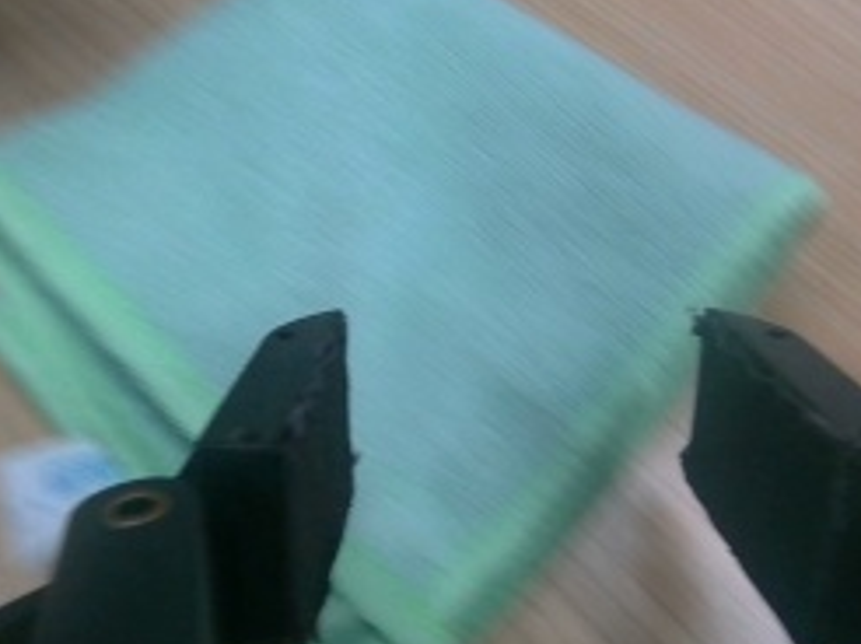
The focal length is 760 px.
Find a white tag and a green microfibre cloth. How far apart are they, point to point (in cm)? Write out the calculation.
White tag: at (54, 474), depth ≈ 15.4 cm
Green microfibre cloth: at (369, 152), depth ≈ 16.0 cm
Offset in the image plane ≈ 9.2 cm
Depth offset = 16.0 - 15.4 = 0.6 cm
Total distance = √(offset in the image plane² + depth offset²) = √(9.2² + 0.6²) = 9.2 cm
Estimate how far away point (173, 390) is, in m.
0.120
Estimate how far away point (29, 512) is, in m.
0.151
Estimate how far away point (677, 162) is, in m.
0.147
